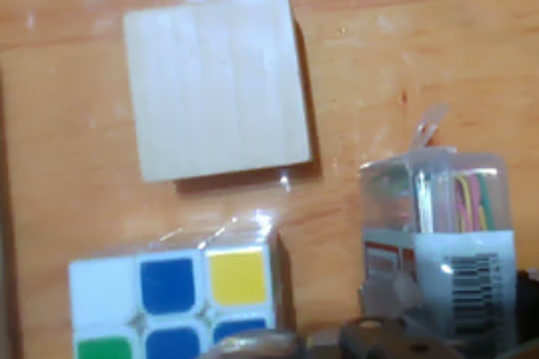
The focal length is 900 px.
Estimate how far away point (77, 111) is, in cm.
30.8
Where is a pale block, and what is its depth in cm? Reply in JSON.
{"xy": [213, 65], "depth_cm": 25.9}
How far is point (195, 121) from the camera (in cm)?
25.8
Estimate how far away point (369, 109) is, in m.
0.308
